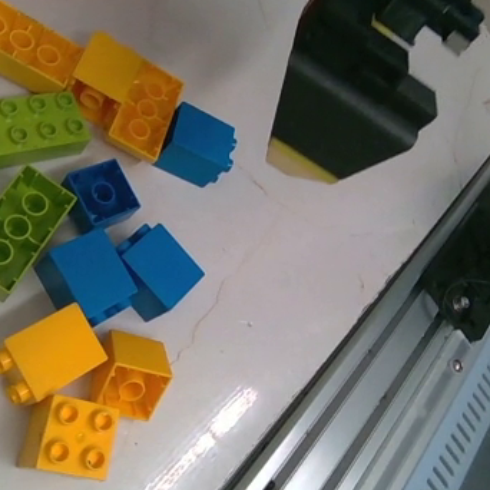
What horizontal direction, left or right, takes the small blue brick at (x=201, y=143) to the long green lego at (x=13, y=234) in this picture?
Left.
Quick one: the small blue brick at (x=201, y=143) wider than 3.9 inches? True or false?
False.
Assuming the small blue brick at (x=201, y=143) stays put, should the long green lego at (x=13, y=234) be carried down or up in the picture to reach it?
Up.
